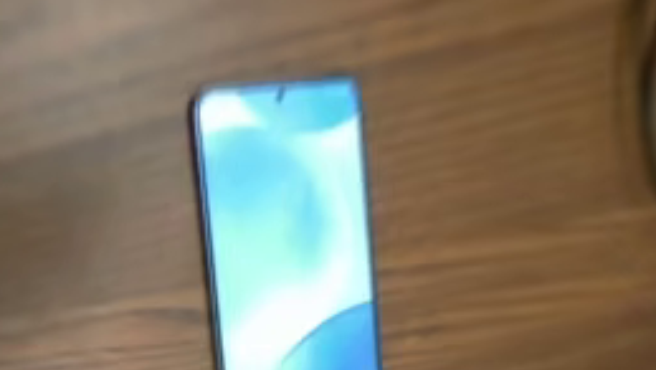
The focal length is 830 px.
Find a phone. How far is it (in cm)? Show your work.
Position in the image: (272, 127)
Endpoints: (207, 273), (371, 257)
Span in the image = √((371 - 207)² + (273 - 257)²) = 165 px
Real span ≈ 7.5 cm
Distance from the camera = focal length × real span / span in the image = 830 × 7.5 / 165 = 37.7 cm
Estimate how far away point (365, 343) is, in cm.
37.1
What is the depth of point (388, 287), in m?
0.384
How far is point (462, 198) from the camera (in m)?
0.396
